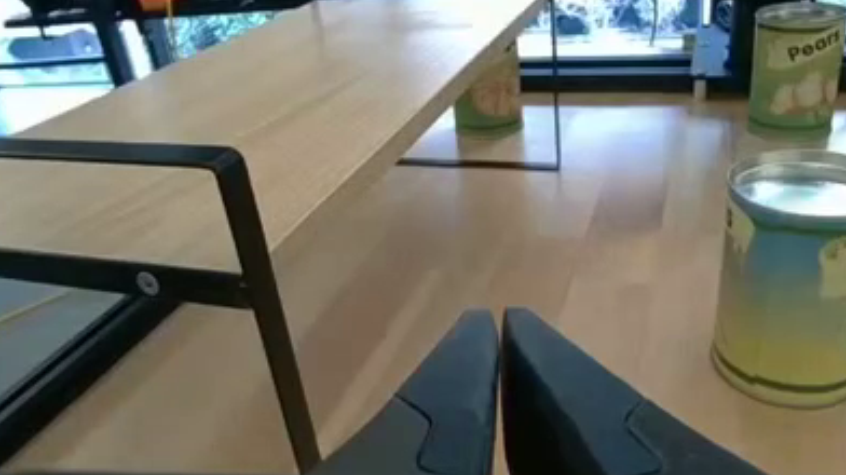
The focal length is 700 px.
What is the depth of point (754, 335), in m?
0.312
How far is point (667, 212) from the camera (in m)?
0.491
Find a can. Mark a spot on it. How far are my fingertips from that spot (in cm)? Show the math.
Where the fingertips would meet: at (491, 338), depth ≈ 11.0 cm
Can: at (812, 197), depth ≈ 29.7 cm
Forward = object depth − fingertip depth = 29.7 − 11.0 = 18.7 cm
Right of the fingertips ≈ 15.4 cm
Down from the fingertips ≈ -2.7 cm
Total distance = √(forward² + right² + down²) = √(18.7² + 15.4² + (-2.7)²) = 24.4 cm
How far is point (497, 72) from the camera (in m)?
0.651
